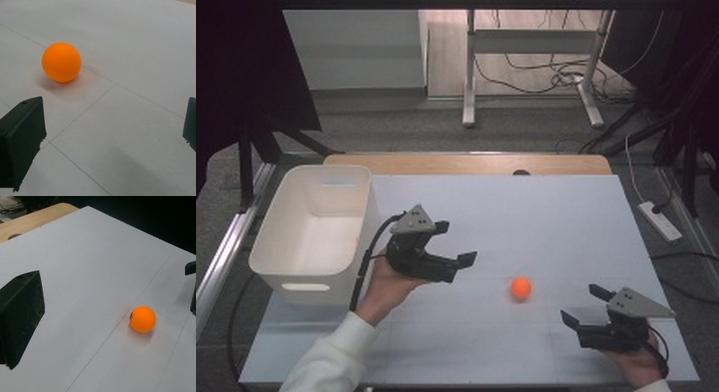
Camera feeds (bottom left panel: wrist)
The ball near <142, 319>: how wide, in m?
Around 0.038 m
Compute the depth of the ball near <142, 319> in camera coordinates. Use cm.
Around 26.3 cm
